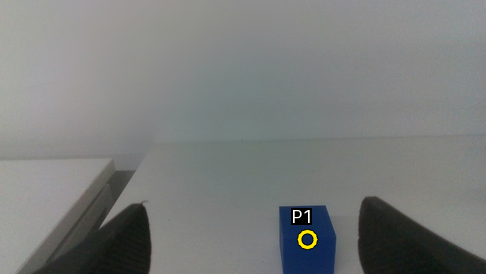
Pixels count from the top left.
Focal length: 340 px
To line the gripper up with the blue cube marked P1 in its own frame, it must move 5.1 inches down.
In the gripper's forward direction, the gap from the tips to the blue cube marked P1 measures 6.4 inches.
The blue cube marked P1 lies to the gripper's right.
